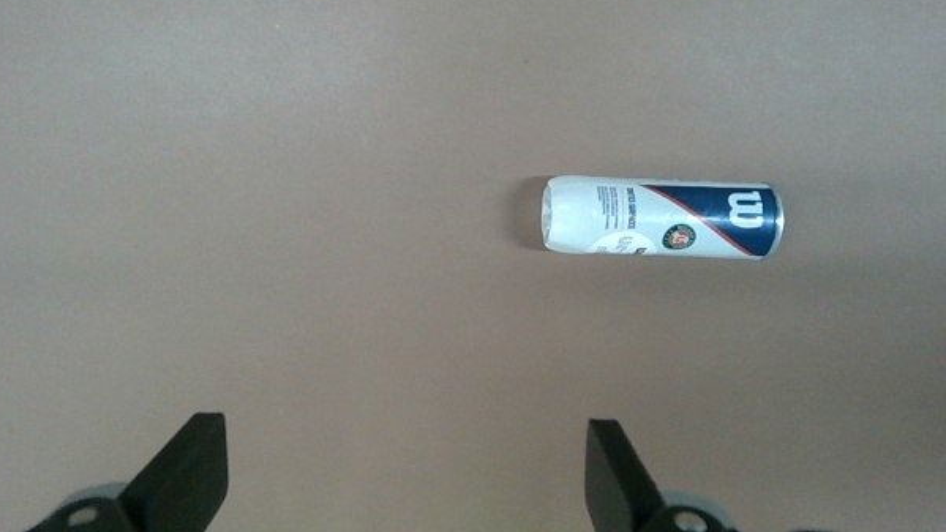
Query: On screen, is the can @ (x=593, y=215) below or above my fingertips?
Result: Above.
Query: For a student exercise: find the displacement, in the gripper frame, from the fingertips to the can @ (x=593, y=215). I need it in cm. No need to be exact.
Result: Right by 14 cm, up by 3 cm, forward by 39 cm.
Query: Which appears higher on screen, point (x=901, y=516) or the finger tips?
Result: The finger tips.
